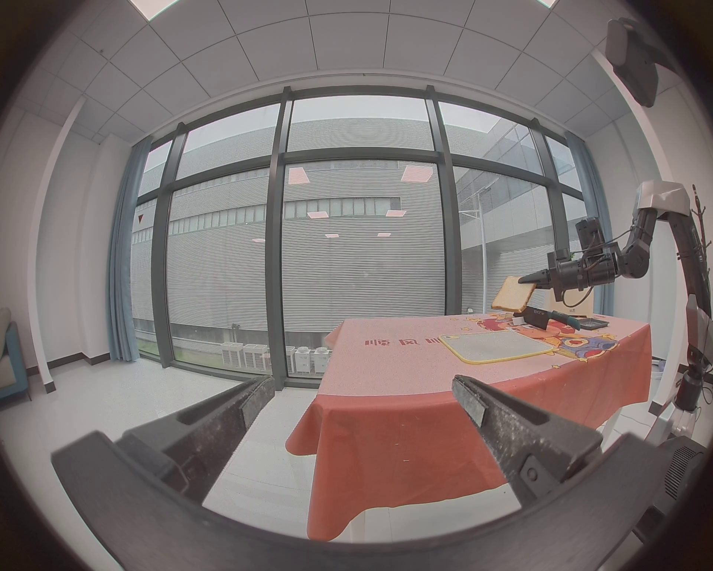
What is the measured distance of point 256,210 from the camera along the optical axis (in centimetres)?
156.4

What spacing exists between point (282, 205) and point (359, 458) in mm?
1791

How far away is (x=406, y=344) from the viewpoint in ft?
1.60

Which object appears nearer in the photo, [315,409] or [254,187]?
[315,409]

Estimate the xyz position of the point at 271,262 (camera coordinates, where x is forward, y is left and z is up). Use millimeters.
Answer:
(1458, 666, 179)

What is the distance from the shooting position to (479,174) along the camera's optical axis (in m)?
1.51

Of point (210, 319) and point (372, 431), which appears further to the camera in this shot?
point (210, 319)

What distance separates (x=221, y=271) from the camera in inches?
62.88

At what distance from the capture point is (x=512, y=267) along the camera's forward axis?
5.039 ft

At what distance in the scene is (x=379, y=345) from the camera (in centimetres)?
48.4

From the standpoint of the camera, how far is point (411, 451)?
22.4cm

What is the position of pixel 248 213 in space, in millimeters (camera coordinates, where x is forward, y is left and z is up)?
(1568, 972, 652)

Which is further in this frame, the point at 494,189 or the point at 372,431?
the point at 494,189

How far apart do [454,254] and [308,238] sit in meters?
1.21

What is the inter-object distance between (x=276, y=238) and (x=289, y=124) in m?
1.22

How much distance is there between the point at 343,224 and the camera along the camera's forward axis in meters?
1.59

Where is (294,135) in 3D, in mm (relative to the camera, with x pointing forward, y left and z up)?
(1559, 600, 1472)

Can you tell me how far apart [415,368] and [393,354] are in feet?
0.28

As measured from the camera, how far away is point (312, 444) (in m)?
0.25

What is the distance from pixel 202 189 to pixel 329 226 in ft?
4.79

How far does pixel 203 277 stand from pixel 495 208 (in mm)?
2890
